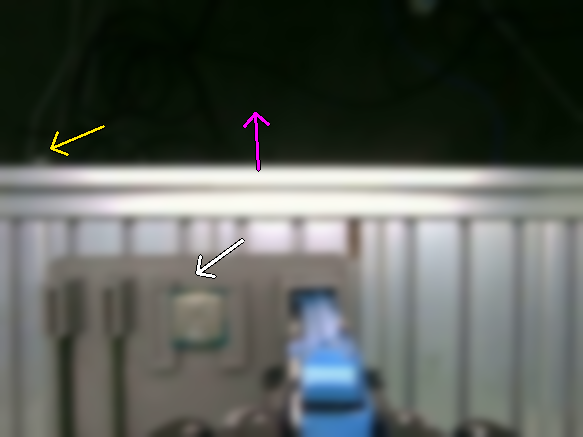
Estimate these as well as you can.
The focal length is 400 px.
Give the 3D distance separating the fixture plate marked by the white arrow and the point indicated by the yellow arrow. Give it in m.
Best guess: 1.066m.
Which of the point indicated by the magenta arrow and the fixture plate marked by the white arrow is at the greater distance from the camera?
The point indicated by the magenta arrow is more distant.
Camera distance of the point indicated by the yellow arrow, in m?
Close to 1.120m.
